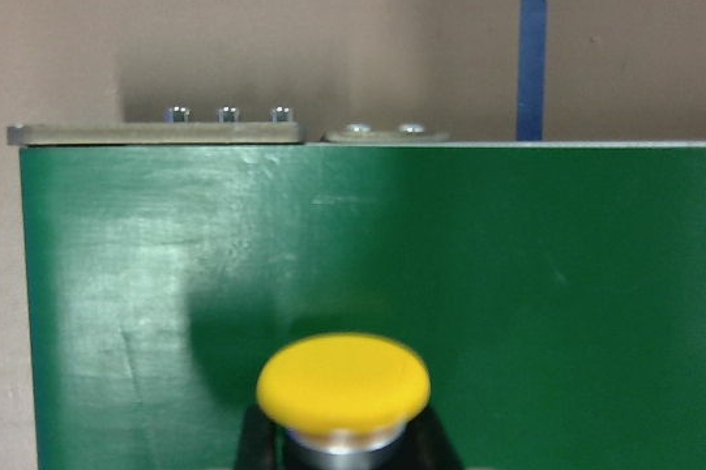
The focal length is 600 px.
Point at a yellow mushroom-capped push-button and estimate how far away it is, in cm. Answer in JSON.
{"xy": [353, 384], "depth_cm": 13.9}
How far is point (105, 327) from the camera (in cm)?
16.8
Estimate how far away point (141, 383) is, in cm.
17.0
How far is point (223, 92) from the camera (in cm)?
22.7
